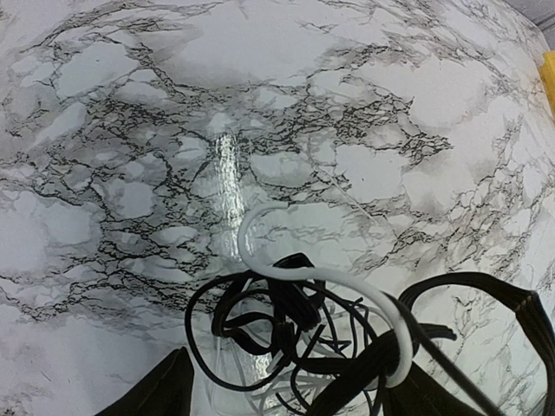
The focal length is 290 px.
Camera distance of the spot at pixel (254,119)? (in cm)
17.9 cm

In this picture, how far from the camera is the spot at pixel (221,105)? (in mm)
173 mm

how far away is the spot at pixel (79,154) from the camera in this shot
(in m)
0.144 m

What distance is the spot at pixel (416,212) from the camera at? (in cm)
20.8 cm

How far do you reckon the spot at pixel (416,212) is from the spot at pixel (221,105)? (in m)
0.160 m

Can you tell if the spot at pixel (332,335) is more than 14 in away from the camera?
No

